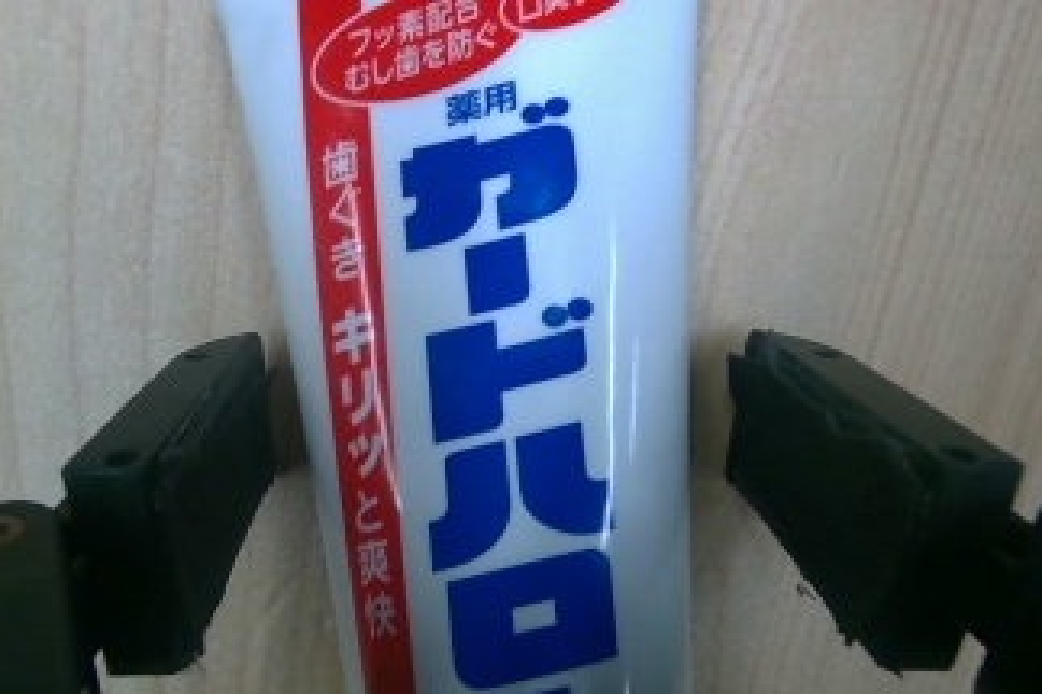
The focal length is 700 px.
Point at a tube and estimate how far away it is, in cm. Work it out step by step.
Pixel: (479, 388)
Edges: (301, 387), (685, 387)
Size in pixels = 685 - 301 = 384 px
Physical size: about 4.3 cm
Distance = focal length * physical size / size in pixels = 700 * 4.3 / 384 = 7.8 cm
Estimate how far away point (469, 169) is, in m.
0.081
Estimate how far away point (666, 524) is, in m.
0.079
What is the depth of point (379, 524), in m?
0.078
